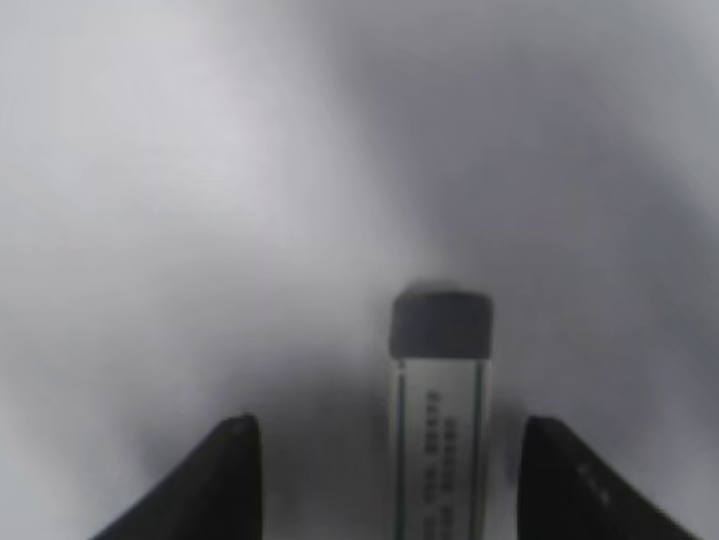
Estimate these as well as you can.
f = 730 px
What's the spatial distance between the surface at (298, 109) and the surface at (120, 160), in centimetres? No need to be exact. Roughly 3 centimetres in a straight line.
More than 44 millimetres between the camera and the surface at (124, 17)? Yes
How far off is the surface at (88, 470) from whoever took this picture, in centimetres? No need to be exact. About 13 centimetres.
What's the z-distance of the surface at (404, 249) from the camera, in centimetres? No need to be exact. The camera is 12 centimetres from the surface at (404, 249).
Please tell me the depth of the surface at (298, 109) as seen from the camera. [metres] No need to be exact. That's 0.11 metres.
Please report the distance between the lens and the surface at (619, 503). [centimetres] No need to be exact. Around 9 centimetres.
